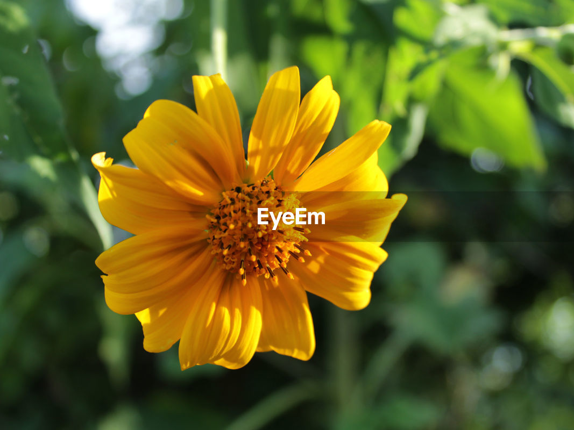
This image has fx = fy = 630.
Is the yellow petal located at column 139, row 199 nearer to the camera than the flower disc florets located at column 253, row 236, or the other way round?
The yellow petal
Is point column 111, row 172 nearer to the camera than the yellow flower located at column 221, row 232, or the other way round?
Point column 111, row 172
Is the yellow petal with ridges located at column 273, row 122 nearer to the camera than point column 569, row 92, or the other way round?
The yellow petal with ridges located at column 273, row 122
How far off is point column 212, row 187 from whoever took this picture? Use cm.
Approx. 20.1 cm
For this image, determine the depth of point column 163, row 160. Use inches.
Approx. 7.1 in
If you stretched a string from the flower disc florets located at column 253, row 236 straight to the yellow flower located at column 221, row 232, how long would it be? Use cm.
Approx. 1.1 cm
